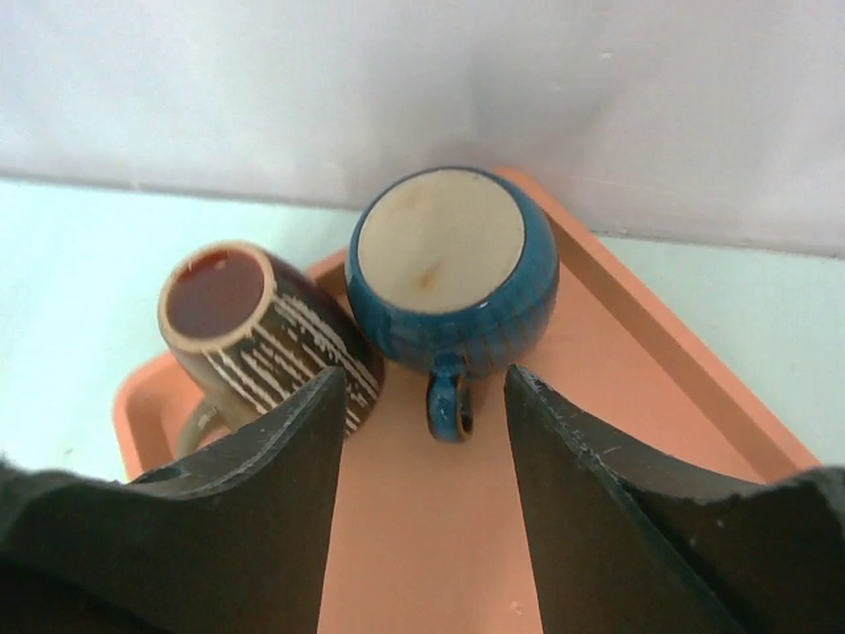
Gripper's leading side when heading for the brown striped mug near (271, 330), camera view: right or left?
left
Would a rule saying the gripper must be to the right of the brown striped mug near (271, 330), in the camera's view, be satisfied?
yes
